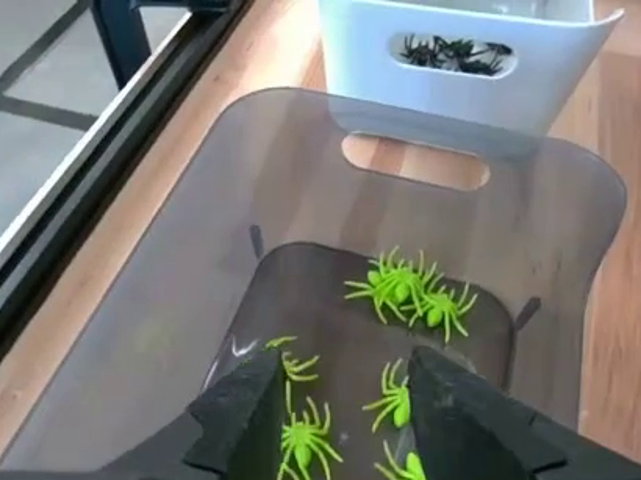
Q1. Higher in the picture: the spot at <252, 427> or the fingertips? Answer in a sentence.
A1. The fingertips are higher in the picture.

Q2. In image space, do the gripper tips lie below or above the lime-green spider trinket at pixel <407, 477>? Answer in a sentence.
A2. In the picture, the gripper tips are above the lime-green spider trinket at pixel <407, 477>.

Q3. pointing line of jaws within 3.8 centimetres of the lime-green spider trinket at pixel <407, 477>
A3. No.

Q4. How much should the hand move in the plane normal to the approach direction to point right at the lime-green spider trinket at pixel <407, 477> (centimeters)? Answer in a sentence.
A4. Move the gripper 2.7 centimetres right and 7.4 centimetres down.

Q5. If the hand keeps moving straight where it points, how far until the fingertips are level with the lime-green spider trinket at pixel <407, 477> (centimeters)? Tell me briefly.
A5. Looks like 5.4 centimetres.

